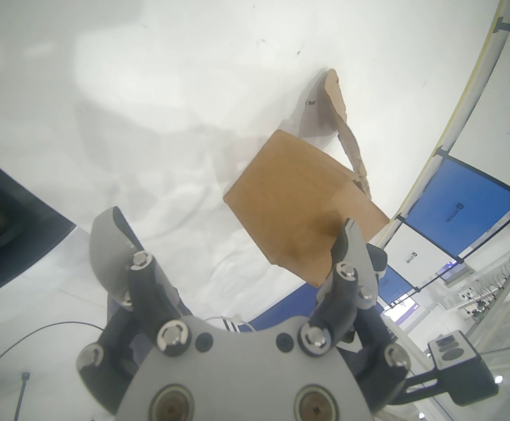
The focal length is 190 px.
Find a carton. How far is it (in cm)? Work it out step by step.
Pixel: (295, 199)
Opposite edges: (257, 245), (344, 166)
Size in the image = √((344 − 257)² + (245 − 166)²) = 118 px
True size ≈ 8.6 cm
Distance from the camera = focal length × true size ÷ size in the image = 190 × 8.6 ÷ 118 = 13.8 cm
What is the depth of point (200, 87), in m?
0.117
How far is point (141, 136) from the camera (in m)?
0.117
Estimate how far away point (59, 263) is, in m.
0.475
